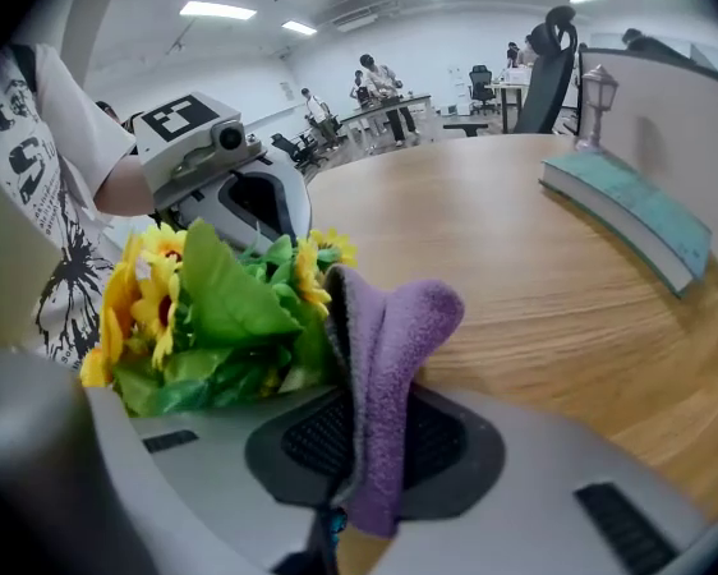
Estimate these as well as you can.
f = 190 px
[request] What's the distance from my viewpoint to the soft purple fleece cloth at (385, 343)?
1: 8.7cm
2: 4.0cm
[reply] 1
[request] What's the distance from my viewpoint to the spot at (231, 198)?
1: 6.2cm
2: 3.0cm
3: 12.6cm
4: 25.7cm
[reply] 3
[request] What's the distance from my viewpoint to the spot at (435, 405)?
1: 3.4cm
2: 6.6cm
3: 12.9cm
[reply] 2
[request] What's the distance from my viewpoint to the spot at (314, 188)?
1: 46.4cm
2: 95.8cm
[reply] 1
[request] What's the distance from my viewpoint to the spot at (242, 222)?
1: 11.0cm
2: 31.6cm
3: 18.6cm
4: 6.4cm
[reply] 1
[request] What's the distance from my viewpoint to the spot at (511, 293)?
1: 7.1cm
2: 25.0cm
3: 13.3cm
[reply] 3
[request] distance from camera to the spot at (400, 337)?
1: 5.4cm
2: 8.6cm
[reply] 2
